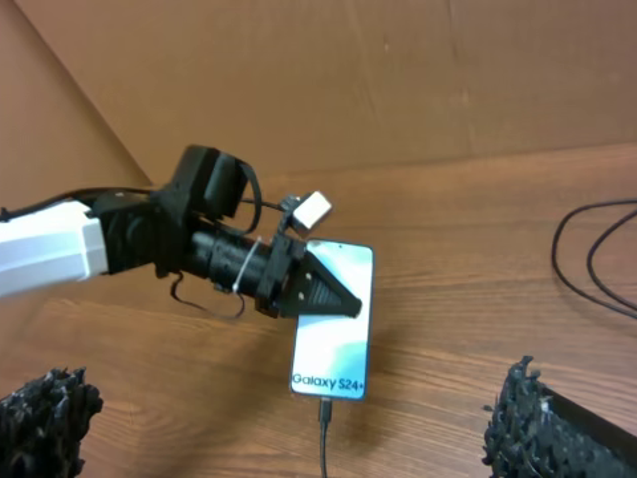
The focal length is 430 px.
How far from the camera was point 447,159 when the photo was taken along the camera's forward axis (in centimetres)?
78.0

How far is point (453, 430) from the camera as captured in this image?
0.468m

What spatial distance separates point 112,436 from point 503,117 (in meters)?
0.775

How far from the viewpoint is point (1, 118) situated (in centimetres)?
88.4

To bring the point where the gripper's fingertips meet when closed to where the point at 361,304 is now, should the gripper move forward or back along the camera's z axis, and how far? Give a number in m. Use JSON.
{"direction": "forward", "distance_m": 0.329}

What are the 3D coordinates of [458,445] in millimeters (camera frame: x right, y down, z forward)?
(146, 215, 457)

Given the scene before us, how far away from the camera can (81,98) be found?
3.415ft

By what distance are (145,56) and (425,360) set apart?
2.505 feet

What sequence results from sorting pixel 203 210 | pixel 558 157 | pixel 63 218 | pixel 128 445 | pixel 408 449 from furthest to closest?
pixel 558 157 → pixel 128 445 → pixel 408 449 → pixel 203 210 → pixel 63 218

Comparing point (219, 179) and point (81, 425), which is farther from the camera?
point (219, 179)

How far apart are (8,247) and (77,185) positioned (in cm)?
84.0

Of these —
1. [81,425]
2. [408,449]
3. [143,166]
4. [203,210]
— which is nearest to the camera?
[81,425]

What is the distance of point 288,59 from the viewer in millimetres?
740

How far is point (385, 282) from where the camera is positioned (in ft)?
2.099

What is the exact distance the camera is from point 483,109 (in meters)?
0.693

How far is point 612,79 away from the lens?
0.602 meters

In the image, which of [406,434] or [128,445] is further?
[128,445]

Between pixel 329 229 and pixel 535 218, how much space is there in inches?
12.65

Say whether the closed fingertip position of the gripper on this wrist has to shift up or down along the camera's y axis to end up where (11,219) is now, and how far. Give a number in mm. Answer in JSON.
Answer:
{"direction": "up", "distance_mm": 49}

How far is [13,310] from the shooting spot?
0.896m

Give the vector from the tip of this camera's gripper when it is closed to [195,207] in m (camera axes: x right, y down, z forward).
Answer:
(-0.109, -0.064, 0.302)

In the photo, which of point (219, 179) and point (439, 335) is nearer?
point (219, 179)

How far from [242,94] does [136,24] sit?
0.774ft

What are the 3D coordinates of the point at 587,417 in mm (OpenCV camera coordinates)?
(44, 29, 73)

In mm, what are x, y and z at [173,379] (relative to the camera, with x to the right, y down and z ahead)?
(-227, 218, 658)

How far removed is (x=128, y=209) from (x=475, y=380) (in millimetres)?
410

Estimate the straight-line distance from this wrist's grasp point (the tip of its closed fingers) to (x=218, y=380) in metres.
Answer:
0.575
